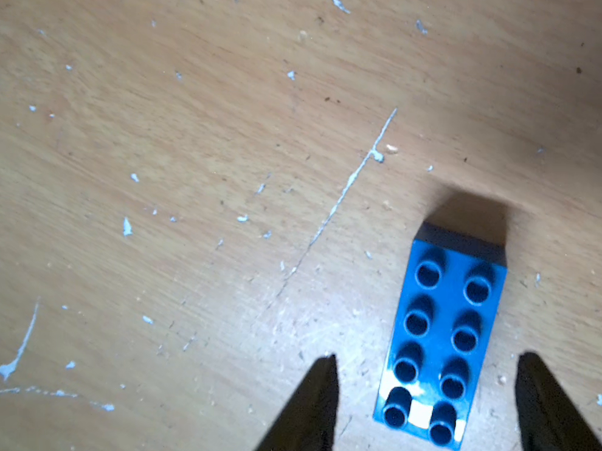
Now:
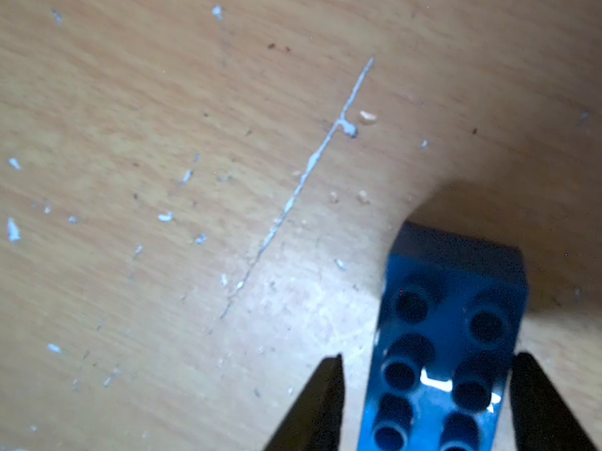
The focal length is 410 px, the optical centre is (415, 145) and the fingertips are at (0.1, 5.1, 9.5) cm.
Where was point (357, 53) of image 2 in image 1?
[386, 105]
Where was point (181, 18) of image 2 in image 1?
[265, 78]
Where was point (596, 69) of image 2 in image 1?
[547, 119]
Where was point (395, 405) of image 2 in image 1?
[412, 346]
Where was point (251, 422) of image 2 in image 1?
[295, 379]
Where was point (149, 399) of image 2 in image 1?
[217, 361]
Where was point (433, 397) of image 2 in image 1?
[438, 343]
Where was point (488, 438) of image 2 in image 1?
[475, 374]
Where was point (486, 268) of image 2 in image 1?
[477, 254]
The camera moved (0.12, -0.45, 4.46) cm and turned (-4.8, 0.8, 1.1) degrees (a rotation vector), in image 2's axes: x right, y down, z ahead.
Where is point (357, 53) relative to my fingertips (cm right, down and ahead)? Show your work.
Same point in image 1: (386, 105)
Lens distortion: small
With the camera's turn undone = (386, 105) rotated by (4.8, -0.8, -1.1) degrees = (379, 71)
Disparity in x = 379 − 357 = 22 px
Pixels from centre = 379 − 415 = -36 px
Depth = (focal length × move right − pixels from centre × move ahead) ÷ disparity = (410 × 0.12 − (-36) × 4.46) ÷ 22 = (49.2 − (-160.56)) ÷ 22 = 209.76 ÷ 22 = 9.5 cm
Right of the camera ≈ -1.4 cm
Down from the camera ≈ -2.0 cm
Offset = (right, down, depth) − fingertips = (-1.4, -2.0, 9.5) − (0.1, 5.1, 9.5) = (-1.5, -7.1, 0.0) cm
Between the fingers? no
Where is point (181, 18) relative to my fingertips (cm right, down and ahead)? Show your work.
Same point in image 1: (265, 78)
Lens distortion: small
With the camera's turn undone = (265, 78) rotated by (4.8, -0.8, -1.1) degrees = (254, 45)
Disparity in x = 254 − 181 = 73 px
Pixels from centre = 254 − 415 = -161 px
Depth = (focal length × move right − pixels from centre × move ahead) ÷ disparity = (410 × 0.12 − (-161) × 4.46) ÷ 73 = (49.2 − (-718.06)) ÷ 73 = 767.26 ÷ 73 = 10.5 cm
Right of the camera ≈ -6.0 cm
Down from the camera ≈ -3.0 cm
Offset = (right, down, depth) − fingertips = (-6.0, -3.0, 10.5) − (0.1, 5.1, 9.5) = (-6.1, -8.1, 1.0) cm
Between the fingers? no
